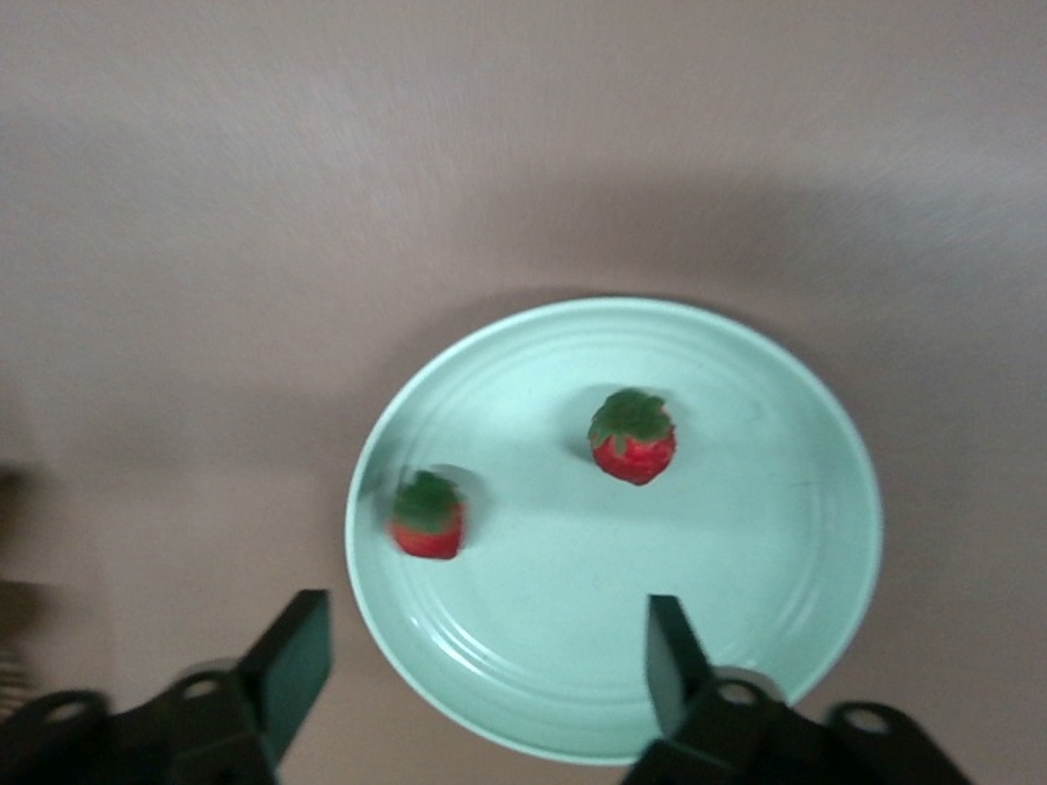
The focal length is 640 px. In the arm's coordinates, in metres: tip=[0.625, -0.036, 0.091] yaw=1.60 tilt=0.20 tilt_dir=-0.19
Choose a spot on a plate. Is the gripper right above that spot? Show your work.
Plate: at (517, 633)
Where the gripper would land: (512, 491)
Gap right in the picture ≈ 0.001 m
Gap up in the picture ≈ -0.068 m
Picture right, in the arm's axes = (cos(yaw), sin(yaw)) = (cos(1.60), sin(1.60)) = (-0.029, 1.000)
Picture up, in the arm's axes = (-sin(yaw), cos(yaw)) = (-1.000, -0.029)
Move = gap right × picture right + gap up × picture up = 0.001 × (-0.029, 1.000) + (-0.068) × (-1.000, -0.029) = (0.068, 0.003) m
Goal = tip + move = (0.625, -0.036) + (0.068, 0.003) = (0.693, -0.033) m
Distance to move = √(0.068² + 0.003²) = 0.068 m
Lined up (within 0.02 m)? 0.068 ≥ 0.02, so no
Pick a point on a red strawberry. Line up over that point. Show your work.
Red strawberry: at (630, 434)
Where the gripper would land: (512, 491)
Gap right in the picture ≈ 0.043 m
Gap up in the picture ≈ 0.033 m
Picture right, in the arm's axes = (cos(yaw), sin(yaw)) = (cos(1.60), sin(1.60)) = (-0.029, 1.000)
Picture up, in the arm's axes = (-sin(yaw), cos(yaw)) = (-1.000, -0.029)
Move = gap right × picture right + gap up × picture up = 0.043 × (-0.029, 1.000) + 0.033 × (-1.000, -0.029) = (-0.034, 0.042) m
Goal = tip + move = (0.625, -0.036) + (-0.034, 0.042) = (0.591, 0.006) m
Distance to move = √((-0.034)² + 0.042²) = 0.054 m
Lined up to begin with (within 0.02 m)? 0.054 ≥ 0.02, so no
